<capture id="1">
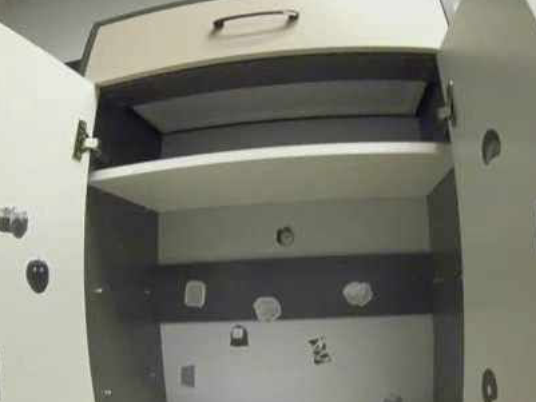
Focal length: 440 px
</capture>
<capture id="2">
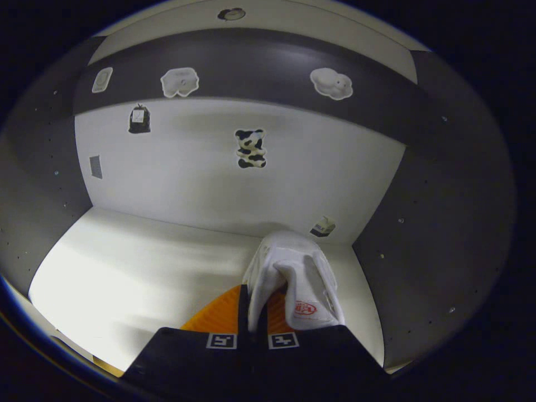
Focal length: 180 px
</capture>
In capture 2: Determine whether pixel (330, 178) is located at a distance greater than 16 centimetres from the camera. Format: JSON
{"value": true}
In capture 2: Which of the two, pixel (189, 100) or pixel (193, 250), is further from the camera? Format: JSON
{"value": "pixel (193, 250)"}
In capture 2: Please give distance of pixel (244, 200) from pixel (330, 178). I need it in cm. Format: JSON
{"value_cm": 11.6}
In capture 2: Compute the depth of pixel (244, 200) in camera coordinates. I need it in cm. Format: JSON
{"value_cm": 23.2}
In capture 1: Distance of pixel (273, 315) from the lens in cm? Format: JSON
{"value_cm": 73.8}
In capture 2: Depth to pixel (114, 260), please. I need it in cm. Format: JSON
{"value_cm": 16.1}
